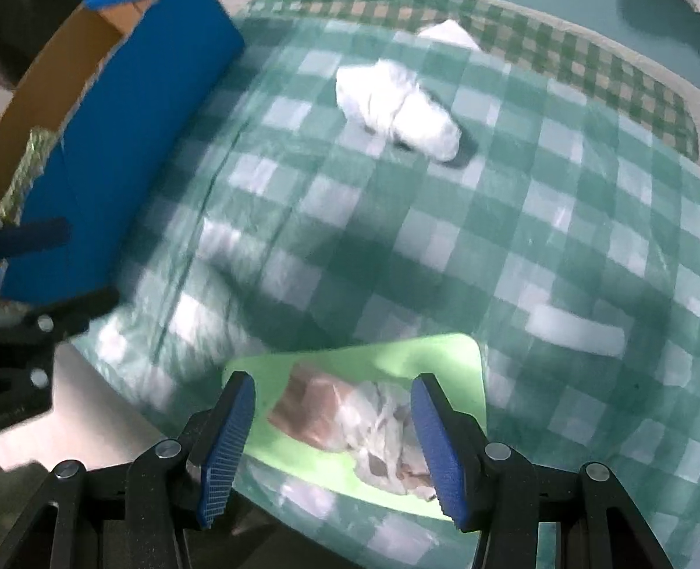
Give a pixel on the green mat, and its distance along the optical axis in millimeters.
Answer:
[451,356], 212 millimeters

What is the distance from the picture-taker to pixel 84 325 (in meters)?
0.127

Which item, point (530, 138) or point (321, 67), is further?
point (321, 67)

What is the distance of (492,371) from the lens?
205mm

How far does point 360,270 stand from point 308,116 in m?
0.135

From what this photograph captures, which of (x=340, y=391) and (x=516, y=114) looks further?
(x=516, y=114)

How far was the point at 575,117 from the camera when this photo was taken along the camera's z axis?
222 millimetres

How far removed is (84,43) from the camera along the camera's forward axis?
0.282m

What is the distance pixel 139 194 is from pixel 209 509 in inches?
11.49

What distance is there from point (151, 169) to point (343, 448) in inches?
10.84

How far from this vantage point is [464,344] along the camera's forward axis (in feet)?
0.694

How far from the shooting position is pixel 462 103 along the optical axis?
0.242 metres

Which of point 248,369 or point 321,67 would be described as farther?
point 321,67

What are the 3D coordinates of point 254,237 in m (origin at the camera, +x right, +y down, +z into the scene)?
(-0.069, -0.034, 0.252)

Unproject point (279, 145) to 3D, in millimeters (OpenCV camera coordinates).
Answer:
(-55, -109, 263)

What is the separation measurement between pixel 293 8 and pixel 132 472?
103.4 centimetres

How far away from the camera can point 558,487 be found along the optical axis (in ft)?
0.222

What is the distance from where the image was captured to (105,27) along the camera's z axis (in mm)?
294
